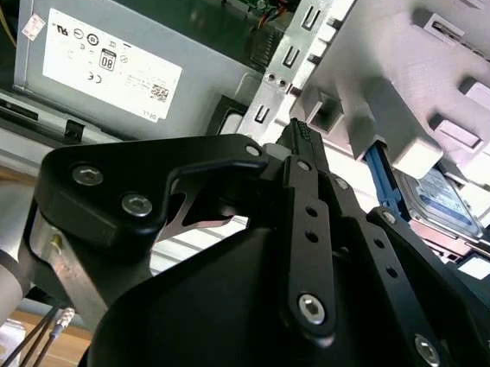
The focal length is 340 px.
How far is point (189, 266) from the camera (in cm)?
7.3
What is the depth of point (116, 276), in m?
0.073
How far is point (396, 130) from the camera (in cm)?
26.8
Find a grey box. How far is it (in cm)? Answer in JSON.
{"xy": [135, 3], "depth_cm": 19.8}
